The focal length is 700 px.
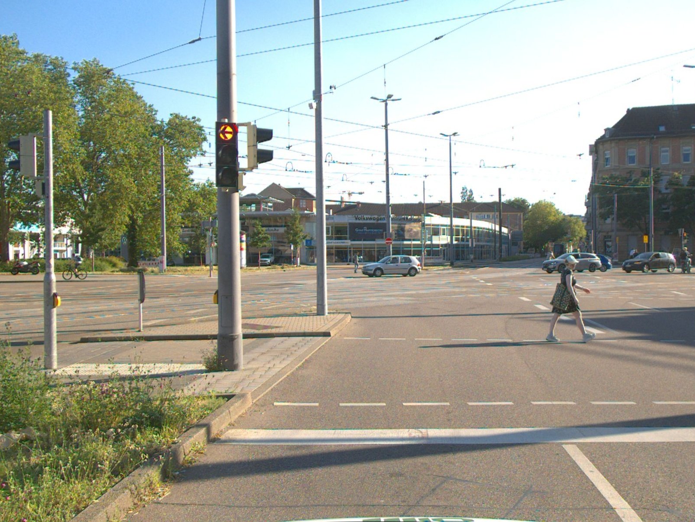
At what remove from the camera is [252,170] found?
30.9 feet

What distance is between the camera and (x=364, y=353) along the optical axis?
11188 mm

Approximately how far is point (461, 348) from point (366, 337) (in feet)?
7.16

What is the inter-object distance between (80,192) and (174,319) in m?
60.4

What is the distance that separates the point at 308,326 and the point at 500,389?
6.27 meters

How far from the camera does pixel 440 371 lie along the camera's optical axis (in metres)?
9.45

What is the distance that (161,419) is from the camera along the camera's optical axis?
230 inches

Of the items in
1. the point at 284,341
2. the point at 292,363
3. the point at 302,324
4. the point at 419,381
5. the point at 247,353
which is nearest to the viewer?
the point at 419,381

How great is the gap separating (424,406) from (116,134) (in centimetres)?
6472

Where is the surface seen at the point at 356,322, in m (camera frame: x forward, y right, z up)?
(16.09, 0.21, -1.34)

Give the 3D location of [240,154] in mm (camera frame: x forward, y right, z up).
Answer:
(9218, -1390, 1325)

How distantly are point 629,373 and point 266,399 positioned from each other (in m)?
4.99

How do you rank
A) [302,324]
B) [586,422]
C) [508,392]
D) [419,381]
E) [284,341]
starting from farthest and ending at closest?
[302,324]
[284,341]
[419,381]
[508,392]
[586,422]

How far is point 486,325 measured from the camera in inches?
624

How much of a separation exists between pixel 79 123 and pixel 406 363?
6446 cm

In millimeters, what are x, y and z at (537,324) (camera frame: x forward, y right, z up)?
(16283, 4447, -1426)

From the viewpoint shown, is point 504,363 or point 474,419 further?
point 504,363

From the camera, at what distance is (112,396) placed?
19.5ft

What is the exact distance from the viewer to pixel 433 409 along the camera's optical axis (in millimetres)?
7097

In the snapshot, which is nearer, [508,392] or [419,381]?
[508,392]

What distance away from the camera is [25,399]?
6.03 meters

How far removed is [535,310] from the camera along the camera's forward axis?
19866 millimetres
